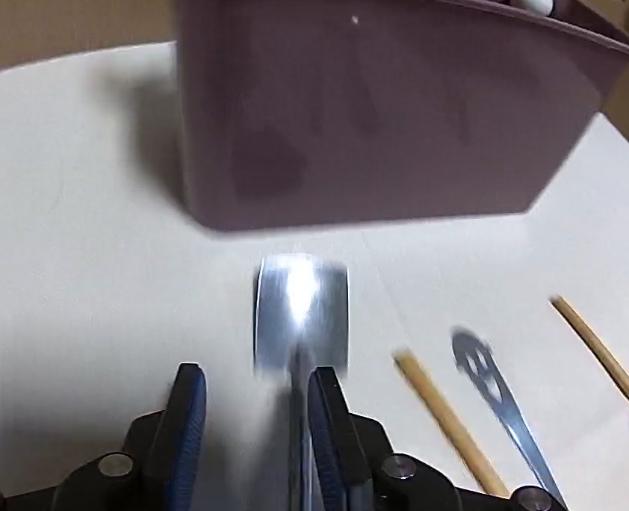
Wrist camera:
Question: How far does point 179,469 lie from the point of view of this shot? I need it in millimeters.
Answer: 77 mm

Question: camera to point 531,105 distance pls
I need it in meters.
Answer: 0.160 m

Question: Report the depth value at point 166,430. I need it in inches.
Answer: 3.4 in

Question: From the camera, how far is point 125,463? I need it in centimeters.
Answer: 7.3 cm

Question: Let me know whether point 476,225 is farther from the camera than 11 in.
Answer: No

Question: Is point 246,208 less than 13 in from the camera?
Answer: Yes

